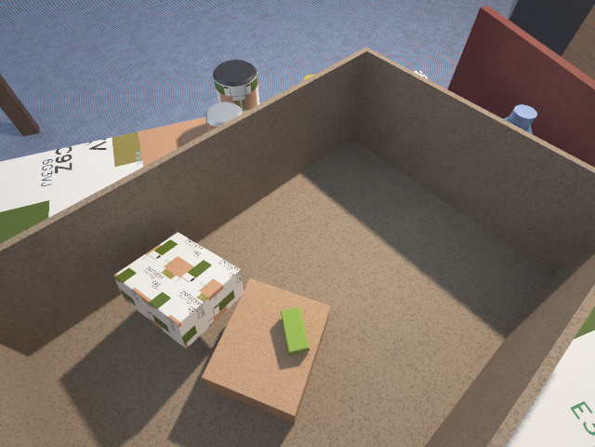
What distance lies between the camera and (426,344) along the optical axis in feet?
1.47

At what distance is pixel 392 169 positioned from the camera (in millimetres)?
619

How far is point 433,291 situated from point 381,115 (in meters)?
0.29

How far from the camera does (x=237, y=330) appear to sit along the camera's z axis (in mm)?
392

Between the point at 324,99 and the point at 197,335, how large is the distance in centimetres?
36.9

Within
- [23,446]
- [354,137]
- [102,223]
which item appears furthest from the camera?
[354,137]

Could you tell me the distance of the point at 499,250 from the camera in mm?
525

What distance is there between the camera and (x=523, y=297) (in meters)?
0.48

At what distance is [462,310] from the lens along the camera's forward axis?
47.2cm

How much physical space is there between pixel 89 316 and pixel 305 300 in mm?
286

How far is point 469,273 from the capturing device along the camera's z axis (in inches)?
19.84

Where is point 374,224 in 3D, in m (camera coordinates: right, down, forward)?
(0.119, 0.002, 0.550)

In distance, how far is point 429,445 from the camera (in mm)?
370

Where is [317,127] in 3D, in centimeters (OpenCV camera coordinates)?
(3.2, -15.2, 56.1)

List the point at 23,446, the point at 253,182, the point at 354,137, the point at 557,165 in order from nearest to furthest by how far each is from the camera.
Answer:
the point at 23,446 < the point at 557,165 < the point at 253,182 < the point at 354,137

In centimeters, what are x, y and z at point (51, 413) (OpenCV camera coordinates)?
(-27.1, 20.9, 39.2)

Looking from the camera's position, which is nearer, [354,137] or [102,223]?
[102,223]

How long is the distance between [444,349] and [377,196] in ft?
0.82

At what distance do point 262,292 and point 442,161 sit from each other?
334 millimetres

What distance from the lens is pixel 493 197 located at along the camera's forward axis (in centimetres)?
50.4

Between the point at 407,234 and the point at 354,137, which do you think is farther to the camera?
the point at 354,137

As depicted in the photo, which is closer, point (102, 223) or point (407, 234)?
point (102, 223)

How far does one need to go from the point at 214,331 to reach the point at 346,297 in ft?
0.58
